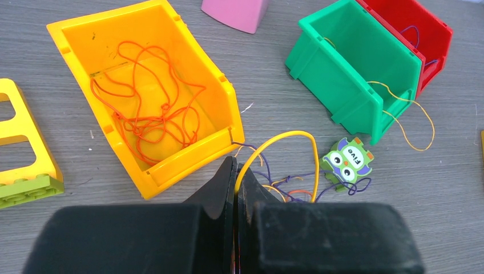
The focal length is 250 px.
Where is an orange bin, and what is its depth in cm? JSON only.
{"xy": [101, 40], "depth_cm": 25.7}
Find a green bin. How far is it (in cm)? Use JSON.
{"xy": [368, 56], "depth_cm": 37.3}
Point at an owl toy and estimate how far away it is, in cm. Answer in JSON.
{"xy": [347, 160], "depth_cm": 31.3}
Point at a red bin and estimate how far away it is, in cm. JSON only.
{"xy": [406, 18], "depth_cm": 41.8}
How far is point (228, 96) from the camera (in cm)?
24.1
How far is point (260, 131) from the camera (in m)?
0.32
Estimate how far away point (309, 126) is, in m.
0.34
